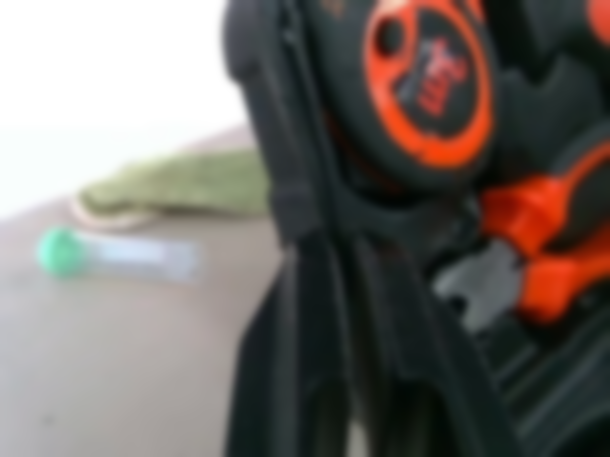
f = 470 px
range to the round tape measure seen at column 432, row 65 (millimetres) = 106
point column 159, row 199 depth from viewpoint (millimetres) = 384
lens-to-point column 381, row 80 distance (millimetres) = 99
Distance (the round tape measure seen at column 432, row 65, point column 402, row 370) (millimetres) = 73
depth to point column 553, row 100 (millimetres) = 140
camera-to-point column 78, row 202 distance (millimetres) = 408
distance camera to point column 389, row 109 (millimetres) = 100
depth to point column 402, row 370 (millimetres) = 61
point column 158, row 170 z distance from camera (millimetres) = 396
